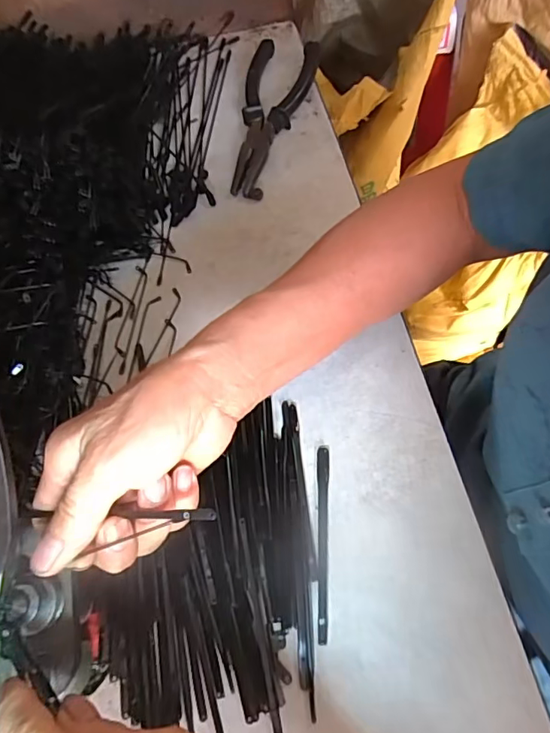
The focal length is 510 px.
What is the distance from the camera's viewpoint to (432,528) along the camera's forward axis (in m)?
0.30

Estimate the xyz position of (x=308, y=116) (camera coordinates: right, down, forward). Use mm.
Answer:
(31, -235, 445)

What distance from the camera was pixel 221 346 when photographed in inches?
9.70

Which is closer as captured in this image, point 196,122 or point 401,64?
point 196,122

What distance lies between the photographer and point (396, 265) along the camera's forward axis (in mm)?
285

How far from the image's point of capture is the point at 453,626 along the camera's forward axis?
28.2 centimetres

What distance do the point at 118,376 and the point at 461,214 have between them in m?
0.25

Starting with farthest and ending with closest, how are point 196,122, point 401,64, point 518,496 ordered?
1. point 401,64
2. point 196,122
3. point 518,496

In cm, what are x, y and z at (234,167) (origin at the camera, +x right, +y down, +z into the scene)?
(-3.5, -17.7, 42.6)

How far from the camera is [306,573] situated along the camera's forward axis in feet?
0.97

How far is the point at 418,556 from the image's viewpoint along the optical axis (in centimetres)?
29.5

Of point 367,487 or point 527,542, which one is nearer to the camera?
point 527,542

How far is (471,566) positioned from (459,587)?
0.01m

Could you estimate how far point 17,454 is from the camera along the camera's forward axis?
0.32m

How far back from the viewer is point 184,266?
0.39 meters

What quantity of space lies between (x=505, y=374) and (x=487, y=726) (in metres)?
0.17

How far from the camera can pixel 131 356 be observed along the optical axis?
1.189ft

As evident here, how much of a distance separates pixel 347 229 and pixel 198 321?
133 millimetres

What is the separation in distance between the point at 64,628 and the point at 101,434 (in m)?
0.11

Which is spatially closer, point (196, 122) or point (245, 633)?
point (245, 633)

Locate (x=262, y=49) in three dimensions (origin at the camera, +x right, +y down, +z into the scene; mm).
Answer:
(-12, -314, 464)

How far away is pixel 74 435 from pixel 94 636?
12.8 centimetres

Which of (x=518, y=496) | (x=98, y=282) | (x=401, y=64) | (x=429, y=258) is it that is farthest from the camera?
(x=401, y=64)
